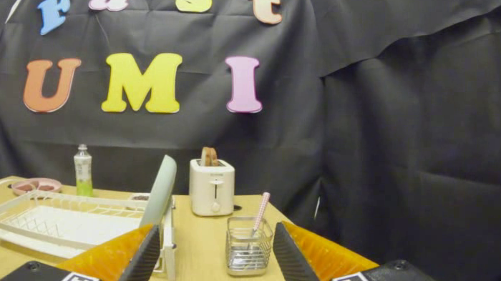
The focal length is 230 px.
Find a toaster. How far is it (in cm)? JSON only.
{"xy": [211, 187], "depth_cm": 63.2}
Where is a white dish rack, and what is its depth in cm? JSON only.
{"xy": [56, 222], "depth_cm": 40.5}
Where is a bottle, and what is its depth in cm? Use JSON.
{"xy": [84, 169], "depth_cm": 64.6}
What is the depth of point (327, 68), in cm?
102.2
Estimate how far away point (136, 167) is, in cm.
92.9
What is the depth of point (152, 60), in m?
0.939
